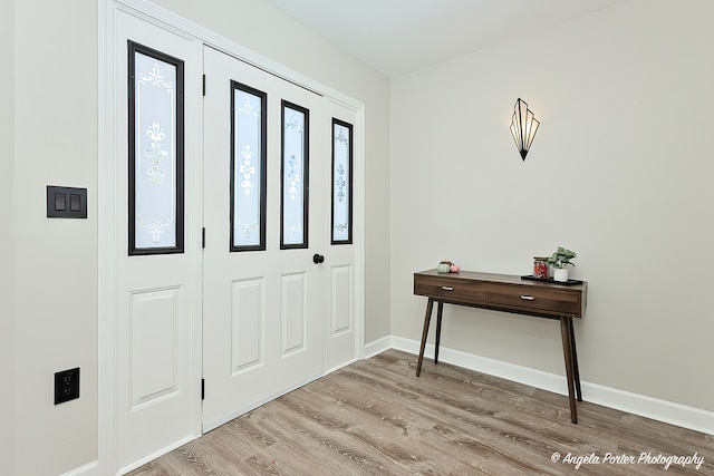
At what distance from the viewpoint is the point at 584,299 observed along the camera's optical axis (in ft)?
7.27

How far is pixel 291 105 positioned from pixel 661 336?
9.44ft

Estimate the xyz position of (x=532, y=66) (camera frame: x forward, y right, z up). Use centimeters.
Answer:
(269, 134, 131)

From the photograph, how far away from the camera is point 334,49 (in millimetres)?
2861

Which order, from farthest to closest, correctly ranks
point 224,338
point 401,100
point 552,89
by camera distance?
point 401,100 > point 552,89 > point 224,338

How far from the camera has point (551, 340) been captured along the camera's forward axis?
2617 millimetres

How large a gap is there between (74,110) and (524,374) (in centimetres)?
323

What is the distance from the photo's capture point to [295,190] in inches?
102

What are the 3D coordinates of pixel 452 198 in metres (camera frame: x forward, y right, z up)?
(3.12, 0.85, 0.35)

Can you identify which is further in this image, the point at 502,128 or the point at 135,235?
the point at 502,128

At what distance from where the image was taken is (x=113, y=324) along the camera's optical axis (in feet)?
5.44

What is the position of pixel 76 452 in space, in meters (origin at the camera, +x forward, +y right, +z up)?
(1.56, -1.24, -0.95)

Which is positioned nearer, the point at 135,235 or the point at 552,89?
the point at 135,235

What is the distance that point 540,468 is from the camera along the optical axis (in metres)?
1.73

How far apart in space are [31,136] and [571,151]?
308cm

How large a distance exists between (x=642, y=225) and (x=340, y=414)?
7.51 ft

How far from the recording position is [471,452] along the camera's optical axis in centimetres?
186

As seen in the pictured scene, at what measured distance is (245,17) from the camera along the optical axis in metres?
2.21

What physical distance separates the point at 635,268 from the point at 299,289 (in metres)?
2.29

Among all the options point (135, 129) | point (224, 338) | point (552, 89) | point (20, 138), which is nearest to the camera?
point (20, 138)

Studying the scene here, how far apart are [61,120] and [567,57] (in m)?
3.07

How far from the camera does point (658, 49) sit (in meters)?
2.21

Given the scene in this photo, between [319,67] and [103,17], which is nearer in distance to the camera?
[103,17]
